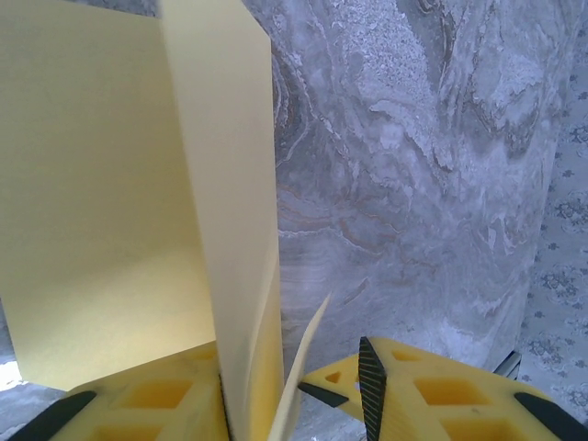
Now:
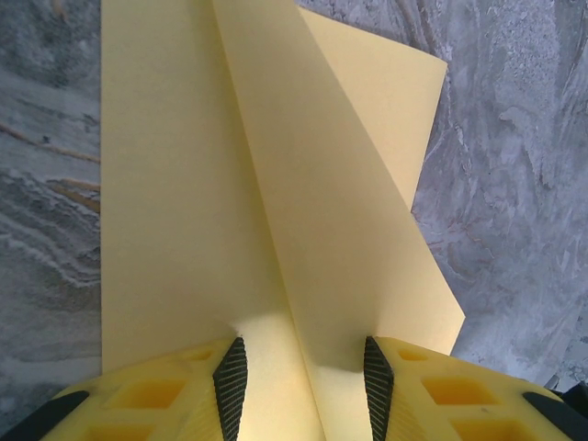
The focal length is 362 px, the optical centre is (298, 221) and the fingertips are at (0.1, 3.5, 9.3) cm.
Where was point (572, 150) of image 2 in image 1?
[468, 135]
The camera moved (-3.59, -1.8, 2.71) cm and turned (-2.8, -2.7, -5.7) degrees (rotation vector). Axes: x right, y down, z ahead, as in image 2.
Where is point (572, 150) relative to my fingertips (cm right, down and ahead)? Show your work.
Match in image 1: (468, 135)
Lens distortion: small
With the camera's turn undone = (468, 135) rotated by (2.8, 2.7, 5.7) degrees = (500, 133)
Shift in x = 500 − 572 = -72 px
Pixels from centre = 500 − 298 = 202 px
Depth = (focal length × move right − pixels from centre × move ahead) / shift = (362 × (-3.59) − 202 × 2.71) / (-72) = (-1299.58 − 547.42) / (-72) = -1847 / (-72) = 25.7 cm
Right of the camera ≈ 19.8 cm
Down from the camera ≈ -5.1 cm
From the fingertips = (right, down, depth) − fingertips = (19.8, -5.1, 25.7) − (0.1, 3.5, 9.3) = (19.7, -8.6, 16.4) cm
Between the fingers? no
